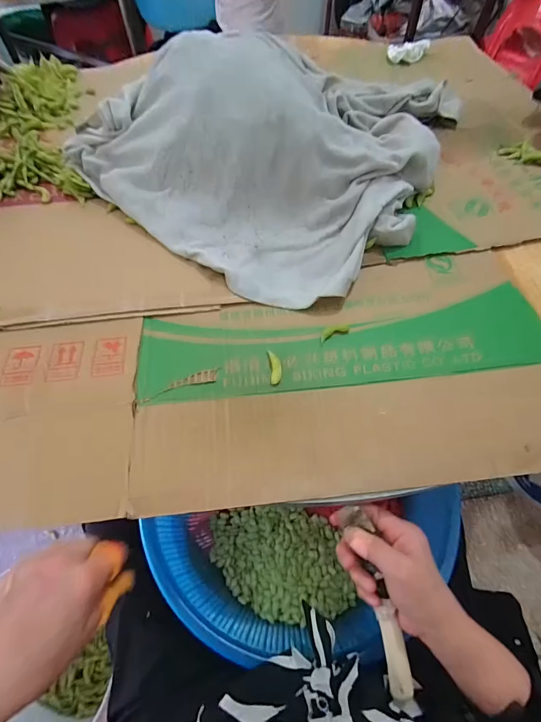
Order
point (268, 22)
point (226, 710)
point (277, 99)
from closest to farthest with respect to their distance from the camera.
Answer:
1. point (226, 710)
2. point (277, 99)
3. point (268, 22)

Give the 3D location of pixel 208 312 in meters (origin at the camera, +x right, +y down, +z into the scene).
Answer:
(-0.081, -0.062, 0.466)

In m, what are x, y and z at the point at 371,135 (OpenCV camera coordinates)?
(0.159, -0.354, 0.563)

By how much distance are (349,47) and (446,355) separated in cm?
88.1

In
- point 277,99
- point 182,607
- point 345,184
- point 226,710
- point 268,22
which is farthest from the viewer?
point 268,22

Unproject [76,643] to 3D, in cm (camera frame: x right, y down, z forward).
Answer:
(-13.8, 20.1, 25.6)

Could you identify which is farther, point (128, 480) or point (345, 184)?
point (345, 184)

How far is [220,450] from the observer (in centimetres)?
37.2

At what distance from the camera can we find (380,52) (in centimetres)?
86.3

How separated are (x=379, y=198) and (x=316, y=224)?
0.094m

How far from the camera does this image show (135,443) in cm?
37.6

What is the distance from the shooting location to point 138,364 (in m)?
0.426

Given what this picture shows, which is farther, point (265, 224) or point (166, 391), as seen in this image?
point (265, 224)

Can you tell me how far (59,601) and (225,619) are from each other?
0.260m

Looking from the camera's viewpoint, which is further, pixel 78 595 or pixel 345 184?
pixel 345 184

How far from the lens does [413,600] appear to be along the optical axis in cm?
32.2

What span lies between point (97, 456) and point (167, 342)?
15.0 centimetres

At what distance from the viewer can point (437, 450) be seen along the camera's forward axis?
1.225ft

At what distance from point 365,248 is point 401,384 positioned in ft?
0.699

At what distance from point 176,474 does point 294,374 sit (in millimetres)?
167

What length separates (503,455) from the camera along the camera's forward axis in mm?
371

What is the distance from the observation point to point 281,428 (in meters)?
0.386

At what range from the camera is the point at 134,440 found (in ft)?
1.238
